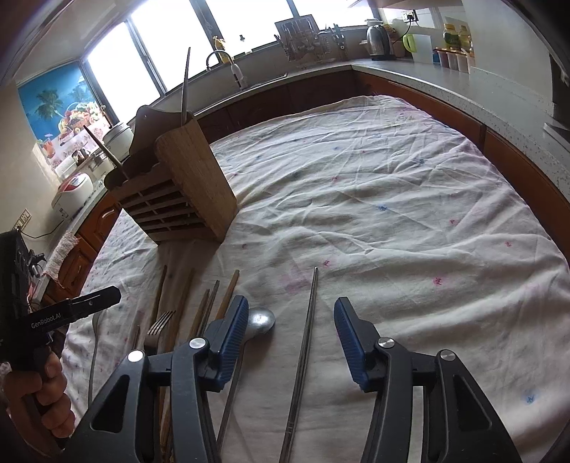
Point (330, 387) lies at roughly 4.7 inches from the camera.
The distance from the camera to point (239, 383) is 5.4 inches.
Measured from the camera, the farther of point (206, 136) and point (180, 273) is point (206, 136).
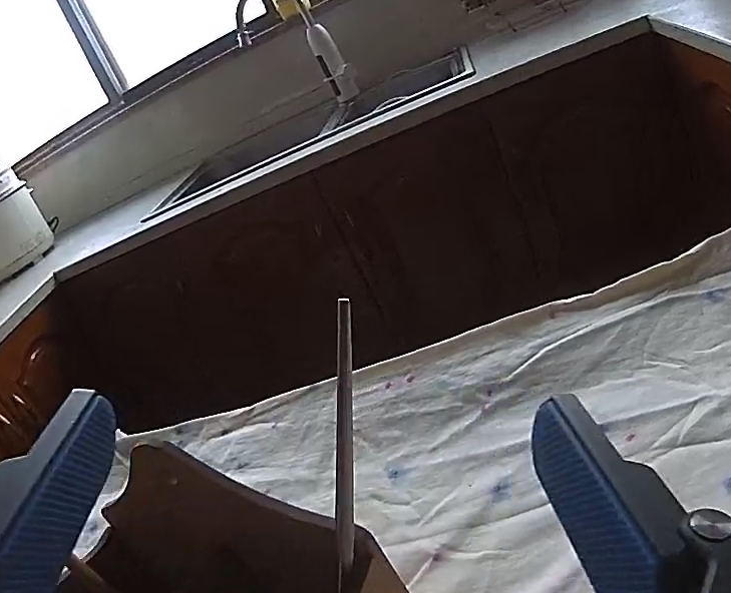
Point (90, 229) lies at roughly 65.9 inches from the camera.
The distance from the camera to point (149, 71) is 73.8 inches.
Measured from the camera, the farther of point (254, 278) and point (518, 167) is point (254, 278).
